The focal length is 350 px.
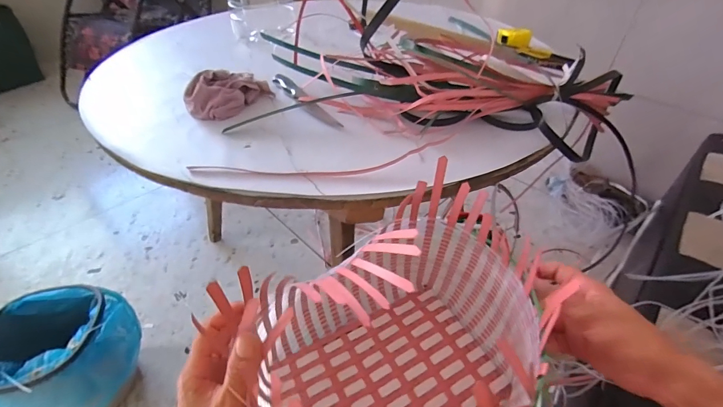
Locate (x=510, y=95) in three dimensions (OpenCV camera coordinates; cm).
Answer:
(24.6, -17.9, 57.9)

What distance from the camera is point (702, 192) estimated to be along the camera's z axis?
92.8 cm

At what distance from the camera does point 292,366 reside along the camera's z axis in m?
0.475

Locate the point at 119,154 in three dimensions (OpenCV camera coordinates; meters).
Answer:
(-0.366, -0.074, 0.528)

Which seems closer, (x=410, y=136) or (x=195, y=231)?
(x=410, y=136)

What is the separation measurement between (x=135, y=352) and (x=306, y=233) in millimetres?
609

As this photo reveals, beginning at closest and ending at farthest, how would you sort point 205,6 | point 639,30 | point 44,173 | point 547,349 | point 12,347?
point 547,349, point 12,347, point 639,30, point 44,173, point 205,6

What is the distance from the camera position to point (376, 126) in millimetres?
598

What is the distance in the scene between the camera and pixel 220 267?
114.3 cm

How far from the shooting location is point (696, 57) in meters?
1.213

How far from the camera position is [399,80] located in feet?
1.955

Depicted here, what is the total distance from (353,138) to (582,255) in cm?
105.2

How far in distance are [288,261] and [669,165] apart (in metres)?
1.339

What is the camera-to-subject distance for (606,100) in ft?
2.157

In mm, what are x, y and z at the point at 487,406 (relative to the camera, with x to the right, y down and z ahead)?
(156, 251, 432)

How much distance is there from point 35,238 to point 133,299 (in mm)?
562

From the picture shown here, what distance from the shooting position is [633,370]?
28.5 centimetres

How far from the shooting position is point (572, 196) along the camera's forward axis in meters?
1.315

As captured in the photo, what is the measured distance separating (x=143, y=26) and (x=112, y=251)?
1.264 meters

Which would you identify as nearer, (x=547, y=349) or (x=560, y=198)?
(x=547, y=349)

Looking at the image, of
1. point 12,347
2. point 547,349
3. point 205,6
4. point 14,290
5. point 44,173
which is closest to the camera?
point 547,349

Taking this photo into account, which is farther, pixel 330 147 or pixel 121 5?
pixel 121 5

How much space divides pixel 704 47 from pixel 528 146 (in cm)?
117.3
